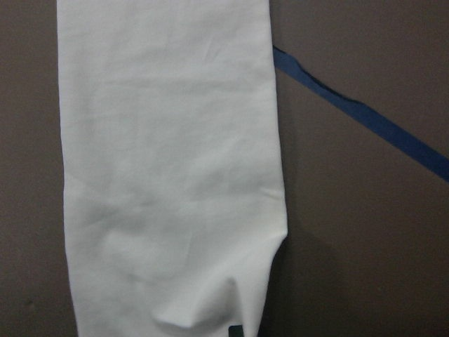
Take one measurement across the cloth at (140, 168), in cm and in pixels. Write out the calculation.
Actual span ~ 13.0 cm
Opposite edges: (64, 172), (279, 163)
Span in the image = sqrt((279 - 64)**2 + (172 - 163)**2) = 215 px
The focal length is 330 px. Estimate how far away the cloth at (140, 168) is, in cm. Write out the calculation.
Depth = focal length * actual span / span in the image = 330 * 13.0 / 215 = 20.0 cm
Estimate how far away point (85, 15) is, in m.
0.214
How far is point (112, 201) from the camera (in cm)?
19.1
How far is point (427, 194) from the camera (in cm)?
16.9
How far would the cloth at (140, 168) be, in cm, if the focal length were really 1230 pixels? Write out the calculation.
Depth = focal length * actual span / span in the image = 1230 * 13.0 / 215 = 74.4 cm
